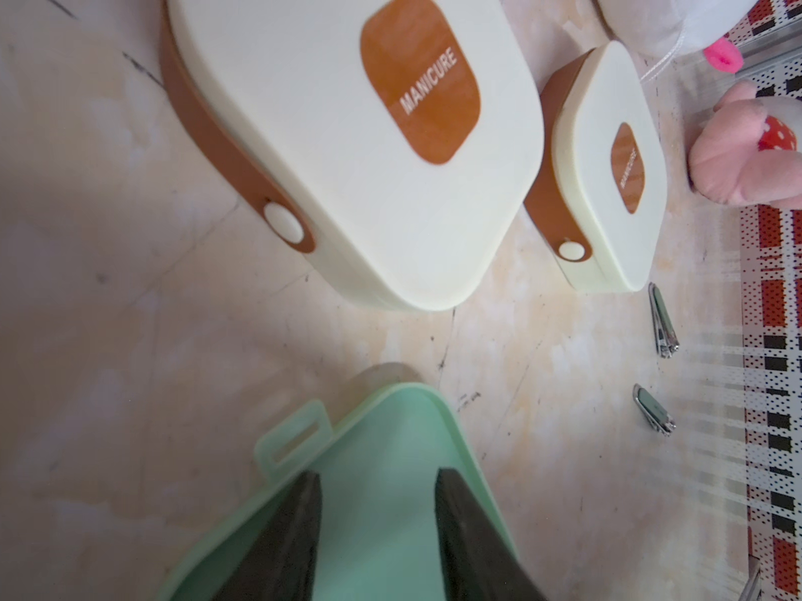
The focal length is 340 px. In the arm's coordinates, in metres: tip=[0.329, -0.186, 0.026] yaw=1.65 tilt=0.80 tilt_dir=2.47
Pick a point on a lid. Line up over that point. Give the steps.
Lid: pixel (384, 441)
Where the gripper would land: (356, 475)
Error right in the image ≈ 0.011 m
Error up in the image ≈ 0.007 m
Image right, in the arm's axes = (cos(yaw), sin(yaw)) = (cos(1.65), sin(1.65)) = (-0.079, 0.997)
Image up, in the arm's axes = (-sin(yaw), cos(yaw)) = (-0.997, -0.079)
Move = error right · image right + error up · image up = 0.011 · (-0.079, 0.997) + 0.007 · (-0.997, -0.079) = (-0.008, 0.010) m
Goal = tip + move = (0.329, -0.186) + (-0.008, 0.010) = (0.321, -0.176) m
Length of the move = √((-0.008)² + 0.010²) = 0.013 m
Already lined up (within 0.02 m)? 0.013 < 0.02, so yes
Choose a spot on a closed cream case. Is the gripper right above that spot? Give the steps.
Closed cream case: pixel (359, 156)
Where the gripper would land: (356, 475)
Error right in the image ≈ -0.016 m
Error up in the image ≈ 0.080 m
Image right, in the arm's axes = (cos(yaw), sin(yaw)) = (cos(1.65), sin(1.65)) = (-0.079, 0.997)
Image up, in the arm's axes = (-sin(yaw), cos(yaw)) = (-0.997, -0.079)
Move = error right · image right + error up · image up = -0.016 · (-0.079, 0.997) + 0.080 · (-0.997, -0.079) = (-0.078, -0.022) m
Goal = tip + move = (0.329, -0.186) + (-0.078, -0.022) = (0.251, -0.208) m
Length of the move = √((-0.078)² + (-0.022)²) = 0.081 m
Lined up (within 0.02 m)? 0.081 ≥ 0.02, so no
